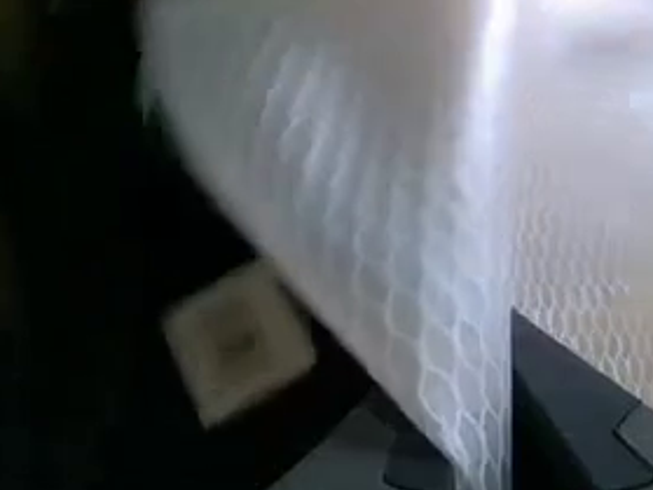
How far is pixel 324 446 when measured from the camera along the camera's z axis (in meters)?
0.068

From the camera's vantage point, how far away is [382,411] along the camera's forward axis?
7.3cm

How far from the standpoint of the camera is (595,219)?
19.1cm

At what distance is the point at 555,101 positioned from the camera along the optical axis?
0.200 meters

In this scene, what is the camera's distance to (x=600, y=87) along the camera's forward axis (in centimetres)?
20.2

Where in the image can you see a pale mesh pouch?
[595, 259]

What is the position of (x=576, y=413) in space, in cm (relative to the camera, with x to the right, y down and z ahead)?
(2.4, 1.6, 7.1)

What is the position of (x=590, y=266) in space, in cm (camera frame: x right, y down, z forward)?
(6.7, 0.5, 18.7)

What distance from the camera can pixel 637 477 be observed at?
0.059 m

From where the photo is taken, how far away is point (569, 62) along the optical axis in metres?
0.204

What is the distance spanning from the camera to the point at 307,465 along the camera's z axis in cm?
6.5
